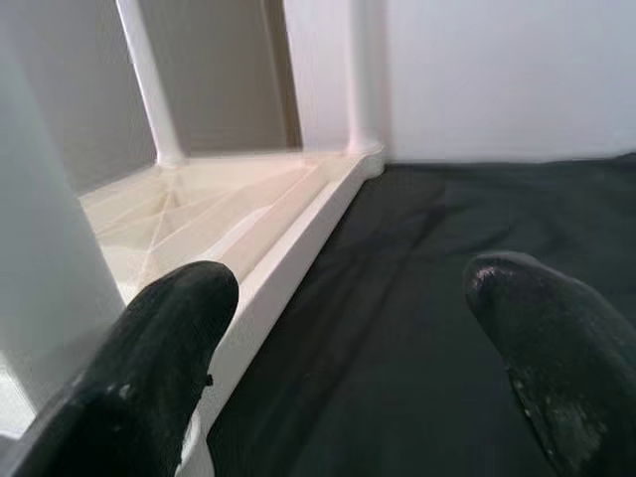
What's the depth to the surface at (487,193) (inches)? 16.3 inches from the camera.
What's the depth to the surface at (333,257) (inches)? 14.3 inches from the camera.
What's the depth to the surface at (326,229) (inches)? 14.8 inches from the camera.
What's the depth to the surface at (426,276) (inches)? 12.2 inches from the camera.
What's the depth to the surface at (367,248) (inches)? 14.5 inches from the camera.
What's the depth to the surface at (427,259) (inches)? 13.1 inches from the camera.
